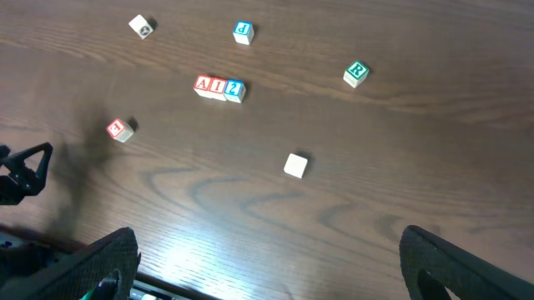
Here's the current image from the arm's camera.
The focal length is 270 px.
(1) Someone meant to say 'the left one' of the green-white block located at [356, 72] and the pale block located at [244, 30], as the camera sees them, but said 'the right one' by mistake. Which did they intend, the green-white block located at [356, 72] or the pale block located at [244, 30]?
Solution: the pale block
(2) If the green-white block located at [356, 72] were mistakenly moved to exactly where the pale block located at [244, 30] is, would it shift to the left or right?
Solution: left
